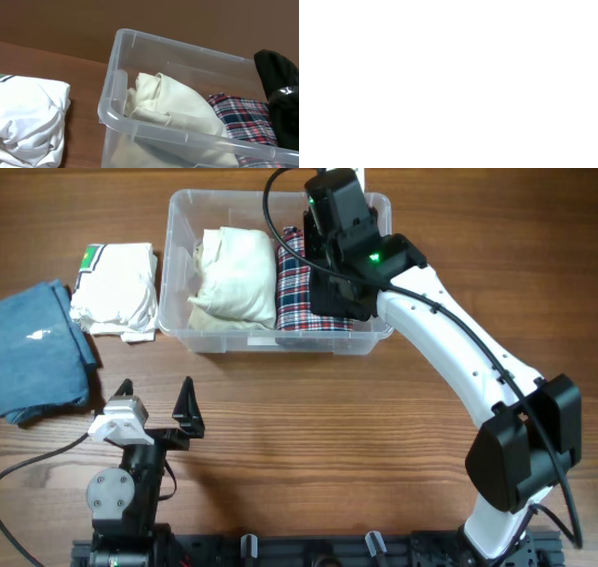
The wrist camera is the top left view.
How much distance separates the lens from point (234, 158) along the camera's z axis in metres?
0.226

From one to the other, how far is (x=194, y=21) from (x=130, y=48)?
8.82 inches

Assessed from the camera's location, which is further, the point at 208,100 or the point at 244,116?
the point at 208,100

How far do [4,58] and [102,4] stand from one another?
0.783 feet

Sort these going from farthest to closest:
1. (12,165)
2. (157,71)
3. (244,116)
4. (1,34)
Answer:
(1,34)
(157,71)
(244,116)
(12,165)

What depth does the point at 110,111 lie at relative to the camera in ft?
0.661

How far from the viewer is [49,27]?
22.41 inches

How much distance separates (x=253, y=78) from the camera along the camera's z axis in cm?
47.1

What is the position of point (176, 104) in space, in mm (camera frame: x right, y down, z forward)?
(40, 31, 365)

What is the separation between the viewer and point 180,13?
22.64 inches

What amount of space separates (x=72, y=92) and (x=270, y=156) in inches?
14.18

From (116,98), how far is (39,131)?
121 millimetres

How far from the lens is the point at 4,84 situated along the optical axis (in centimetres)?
36.0

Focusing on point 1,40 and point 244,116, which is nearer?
point 244,116

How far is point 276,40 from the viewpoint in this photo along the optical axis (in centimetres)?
62.4

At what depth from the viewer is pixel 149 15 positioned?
0.573 meters

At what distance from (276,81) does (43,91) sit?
0.360 metres

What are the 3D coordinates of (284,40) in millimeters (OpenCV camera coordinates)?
(333, -107, 626)

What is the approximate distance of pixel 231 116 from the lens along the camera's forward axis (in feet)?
1.330

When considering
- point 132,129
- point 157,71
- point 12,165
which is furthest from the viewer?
point 157,71

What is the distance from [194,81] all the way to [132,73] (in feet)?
0.390

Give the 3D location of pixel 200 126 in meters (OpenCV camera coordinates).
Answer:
(0.062, 0.053, 0.303)

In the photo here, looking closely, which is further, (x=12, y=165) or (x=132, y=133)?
(x=12, y=165)
